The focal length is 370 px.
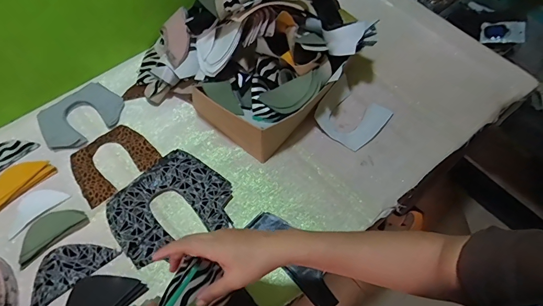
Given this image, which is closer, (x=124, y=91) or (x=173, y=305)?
(x=173, y=305)

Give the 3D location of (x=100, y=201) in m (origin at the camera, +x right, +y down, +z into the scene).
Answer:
(-0.301, 0.086, 0.646)

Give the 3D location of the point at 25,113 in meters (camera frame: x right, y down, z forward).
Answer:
(-0.484, -0.078, 0.724)

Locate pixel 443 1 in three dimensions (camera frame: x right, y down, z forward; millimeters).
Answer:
(463, -407, 987)

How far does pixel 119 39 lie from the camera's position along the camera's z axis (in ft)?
2.527

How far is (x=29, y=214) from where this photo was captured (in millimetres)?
621

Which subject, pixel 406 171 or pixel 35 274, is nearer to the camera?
pixel 35 274

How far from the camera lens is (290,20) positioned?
60.2cm

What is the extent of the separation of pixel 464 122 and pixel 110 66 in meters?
0.751

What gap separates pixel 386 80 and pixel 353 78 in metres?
0.066

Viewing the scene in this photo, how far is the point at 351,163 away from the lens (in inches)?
27.25

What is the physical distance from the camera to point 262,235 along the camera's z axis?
16.88 inches

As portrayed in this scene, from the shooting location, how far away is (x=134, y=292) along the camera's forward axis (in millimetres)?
570

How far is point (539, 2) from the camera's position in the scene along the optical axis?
1.081 meters

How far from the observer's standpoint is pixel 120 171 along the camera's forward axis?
0.673 meters

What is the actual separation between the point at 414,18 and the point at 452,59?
145 mm

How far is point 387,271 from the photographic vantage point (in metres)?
0.405

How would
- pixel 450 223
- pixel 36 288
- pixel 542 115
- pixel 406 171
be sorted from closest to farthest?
pixel 36 288
pixel 406 171
pixel 542 115
pixel 450 223

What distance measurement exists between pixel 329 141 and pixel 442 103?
25.1 centimetres

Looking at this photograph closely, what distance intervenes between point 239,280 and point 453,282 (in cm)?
22.3

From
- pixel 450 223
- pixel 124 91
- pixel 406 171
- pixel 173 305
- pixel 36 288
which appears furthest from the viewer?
pixel 450 223

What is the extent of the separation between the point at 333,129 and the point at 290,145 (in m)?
0.091

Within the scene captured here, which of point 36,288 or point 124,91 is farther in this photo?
point 124,91
